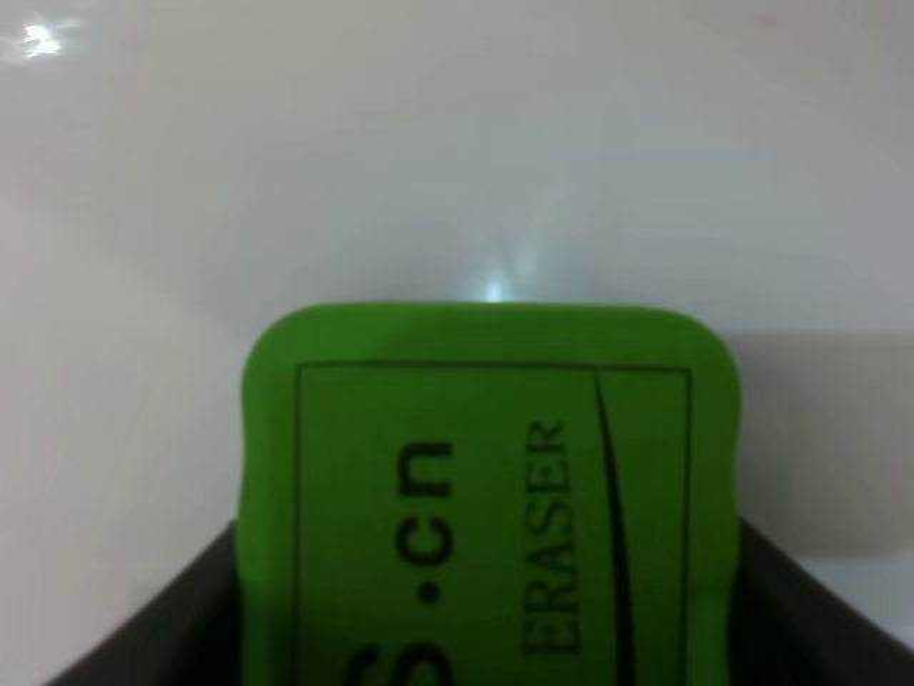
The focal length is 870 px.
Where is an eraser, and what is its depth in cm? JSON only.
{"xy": [493, 488], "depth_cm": 9.4}
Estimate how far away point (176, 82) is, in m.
0.130
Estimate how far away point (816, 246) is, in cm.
13.0
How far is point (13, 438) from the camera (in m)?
0.135
